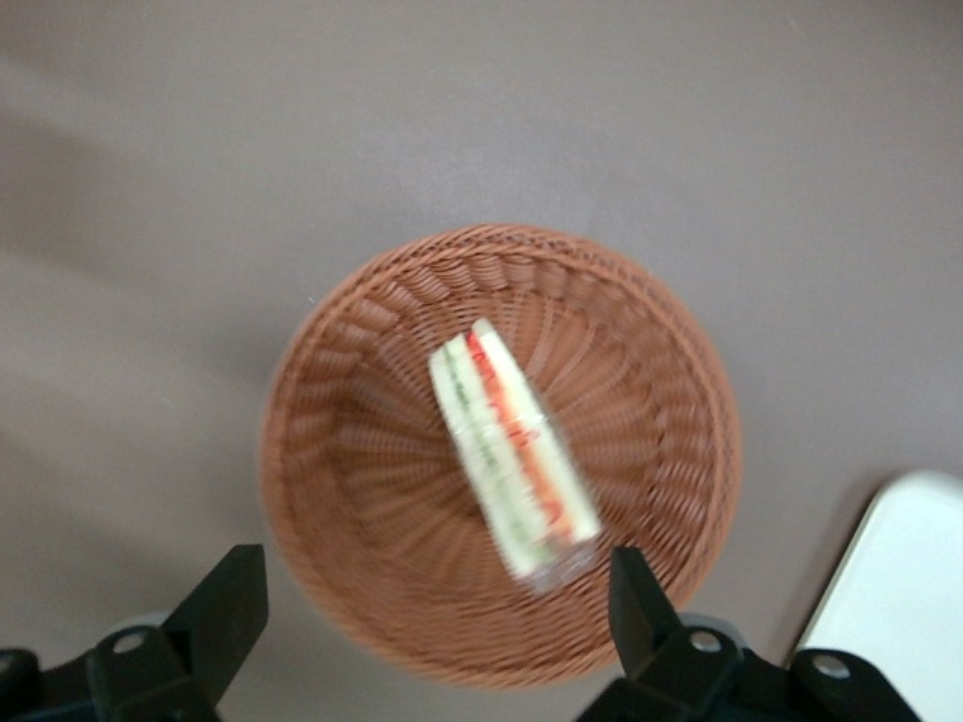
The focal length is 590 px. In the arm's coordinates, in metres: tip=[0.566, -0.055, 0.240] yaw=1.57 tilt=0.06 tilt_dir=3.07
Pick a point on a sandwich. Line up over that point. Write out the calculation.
Sandwich: pixel (510, 452)
Where the gripper would land: (461, 432)
Offset right in the picture ≈ 0.027 m
Offset up in the picture ≈ -0.007 m
Picture right, in the arm's axes = (cos(yaw), sin(yaw)) = (cos(1.57), sin(1.57)) = (0.001, 1.000)
Picture up, in the arm's axes = (-sin(yaw), cos(yaw)) = (-1.000, 0.001)
Move = offset right · picture right + offset up · picture up = 0.027 · (0.001, 1.000) + (-0.007) · (-1.000, 0.001) = (0.007, 0.027) m
Target = tip + move = (0.566, -0.055) + (0.007, 0.027) = (0.573, -0.028) m
Distance to move = √(0.007² + 0.027²) = 0.028 m
Lined up before moving (within 0.02 m)? 0.028 ≥ 0.02, so no
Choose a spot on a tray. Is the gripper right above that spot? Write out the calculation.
Tray: pixel (903, 600)
Where the gripper would land: (461, 432)
Offset right in the picture ≈ 0.318 m
Offset up in the picture ≈ -0.146 m
Picture right, in the arm's axes = (cos(yaw), sin(yaw)) = (cos(1.57), sin(1.57)) = (0.001, 1.000)
Picture up, in the arm's axes = (-sin(yaw), cos(yaw)) = (-1.000, 0.001)
Move = offset right · picture right + offset up · picture up = 0.318 · (0.001, 1.000) + (-0.146) · (-1.000, 0.001) = (0.146, 0.318) m
Target = tip + move = (0.566, -0.055) + (0.146, 0.318) = (0.712, 0.263) m
Distance to move = √(0.146² + 0.318²) = 0.350 m
Lined up (within 0.02 m)? 0.350 ≥ 0.02, so no
